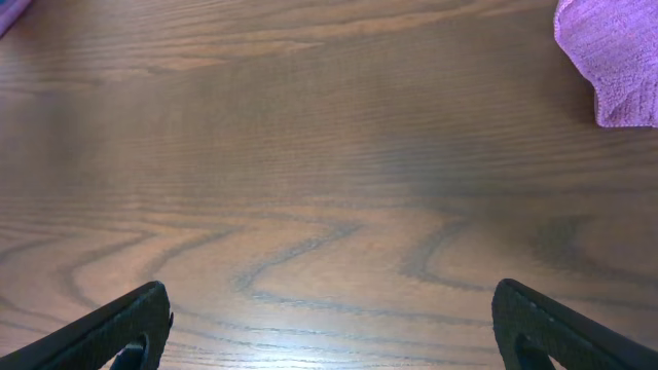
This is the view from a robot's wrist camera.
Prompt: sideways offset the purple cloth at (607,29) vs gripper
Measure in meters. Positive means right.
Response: 0.206

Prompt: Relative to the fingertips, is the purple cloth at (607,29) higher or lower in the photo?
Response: higher

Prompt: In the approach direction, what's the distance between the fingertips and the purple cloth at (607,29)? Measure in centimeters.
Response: 19.9

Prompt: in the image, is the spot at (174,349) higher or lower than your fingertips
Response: lower

